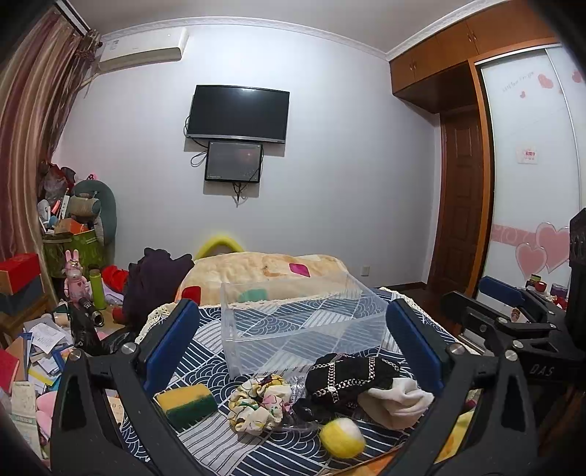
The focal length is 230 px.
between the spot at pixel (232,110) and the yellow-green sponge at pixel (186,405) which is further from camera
The spot at pixel (232,110)
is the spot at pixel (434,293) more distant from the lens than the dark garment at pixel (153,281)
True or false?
True
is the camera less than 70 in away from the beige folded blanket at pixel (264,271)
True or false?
True
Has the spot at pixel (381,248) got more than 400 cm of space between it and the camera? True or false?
False
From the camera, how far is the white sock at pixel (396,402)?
Around 165 mm
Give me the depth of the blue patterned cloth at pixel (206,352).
Around 306 mm
